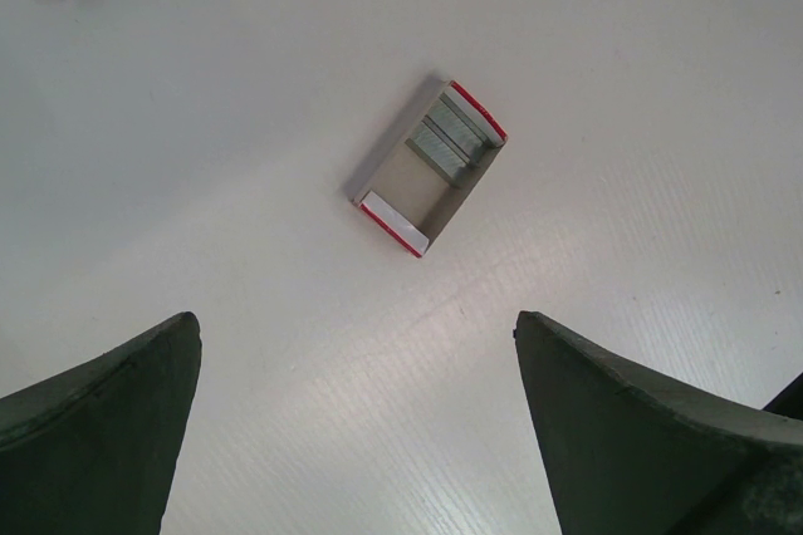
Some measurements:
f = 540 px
[request] In the approach direction, what's the distance between the fingertips and the small red-edged box near <417, 189>?
[reply] 9.6 cm more.
[request] How far to the side of the end effector does the small red-edged box near <417, 189> lie?
[reply] 2.6 cm to the right, roughly.
